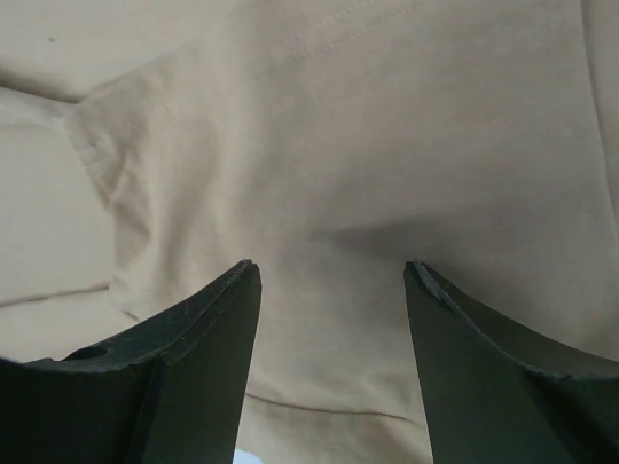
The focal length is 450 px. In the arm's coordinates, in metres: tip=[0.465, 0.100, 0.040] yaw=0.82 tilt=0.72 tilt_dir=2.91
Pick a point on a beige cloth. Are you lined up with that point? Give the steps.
Beige cloth: at (467, 103)
Going straight down, the gripper lands at: (356, 249)
Error right in the image ≈ 0.037 m
Error up in the image ≈ 0.054 m
Image right, in the arm's axes = (cos(yaw), sin(yaw)) = (cos(0.82), sin(0.82)) = (0.682, 0.731)
Image up, in the arm's axes = (-sin(yaw), cos(yaw)) = (-0.731, 0.682)
Move = error right × image right + error up × image up = 0.037 × (0.682, 0.731) + 0.054 × (-0.731, 0.682) = (-0.014, 0.064) m
New position = tip + move = (0.465, 0.100) + (-0.014, 0.064) = (0.451, 0.164) m
Distance to move = √((-0.014)² + 0.064²) = 0.066 m
Lined up (within 0.02 m)? 0.066 ≥ 0.02, so no
